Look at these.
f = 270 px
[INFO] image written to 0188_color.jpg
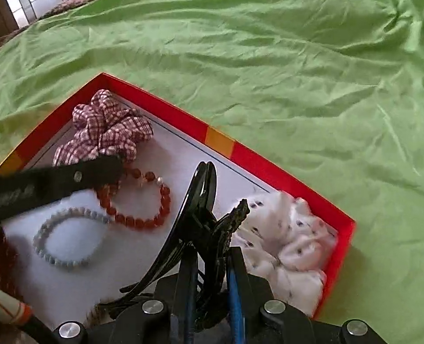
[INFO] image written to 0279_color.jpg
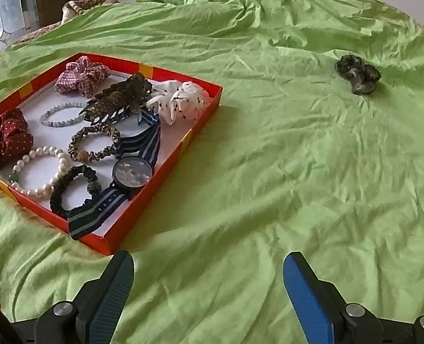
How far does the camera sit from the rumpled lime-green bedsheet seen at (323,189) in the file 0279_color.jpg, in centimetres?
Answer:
roughly 28.0 cm
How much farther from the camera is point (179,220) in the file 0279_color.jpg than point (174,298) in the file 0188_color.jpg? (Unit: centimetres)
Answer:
14.9 cm
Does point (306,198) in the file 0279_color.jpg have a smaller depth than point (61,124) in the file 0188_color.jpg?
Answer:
no
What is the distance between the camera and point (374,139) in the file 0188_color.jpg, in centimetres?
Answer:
roughly 24.5 cm
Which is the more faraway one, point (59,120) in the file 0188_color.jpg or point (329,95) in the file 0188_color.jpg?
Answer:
point (329,95) in the file 0188_color.jpg
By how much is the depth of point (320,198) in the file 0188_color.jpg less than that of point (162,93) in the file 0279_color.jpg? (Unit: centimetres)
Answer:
12.9 cm
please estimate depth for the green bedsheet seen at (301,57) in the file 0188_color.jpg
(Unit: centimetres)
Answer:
roughly 30.5 cm
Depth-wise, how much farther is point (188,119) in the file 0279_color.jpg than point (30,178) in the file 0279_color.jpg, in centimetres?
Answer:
roughly 9.3 cm
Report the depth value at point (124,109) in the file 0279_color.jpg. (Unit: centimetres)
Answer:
roughly 29.6 cm
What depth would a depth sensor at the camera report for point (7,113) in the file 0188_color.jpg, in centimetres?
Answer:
roughly 23.7 cm
